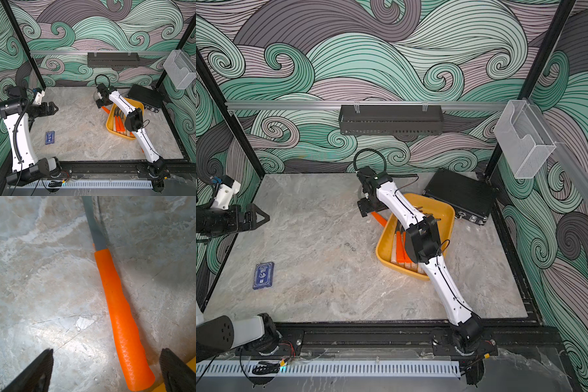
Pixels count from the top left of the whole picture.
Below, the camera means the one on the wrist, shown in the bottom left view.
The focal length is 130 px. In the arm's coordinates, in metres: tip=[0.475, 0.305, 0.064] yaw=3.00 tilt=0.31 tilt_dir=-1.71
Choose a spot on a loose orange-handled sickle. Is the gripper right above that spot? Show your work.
Loose orange-handled sickle: at (122, 318)
Spot straight below the gripper: (104, 321)
Offset right in the picture ≈ 0.018 m
Offset up in the picture ≈ 0.010 m
Picture right, in the arm's axes = (cos(yaw), sin(yaw)) = (cos(3.00), sin(3.00)) = (-0.990, 0.141)
Picture up, in the arm's axes = (-sin(yaw), cos(yaw)) = (-0.141, -0.990)
Move = offset right × picture right + offset up × picture up = 0.018 × (-0.990, 0.141) + 0.010 × (-0.141, -0.990) = (-0.019, -0.007) m
Target = tip + move = (0.475, 0.305) + (-0.019, -0.007) = (0.456, 0.298) m
Distance to move = √((-0.019)² + (-0.007)²) = 0.02025 m
Lined up (within 0.02 m)? 0.02025 ≥ 0.02, so no
